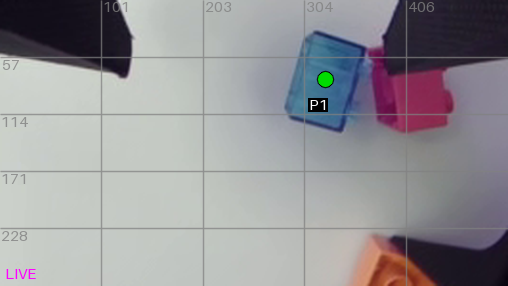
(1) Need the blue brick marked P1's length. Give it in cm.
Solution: Around 3.1 centimeters
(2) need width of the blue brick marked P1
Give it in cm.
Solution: Around 2.1 centimeters
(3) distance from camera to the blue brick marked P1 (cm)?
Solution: Around 14.3 centimeters
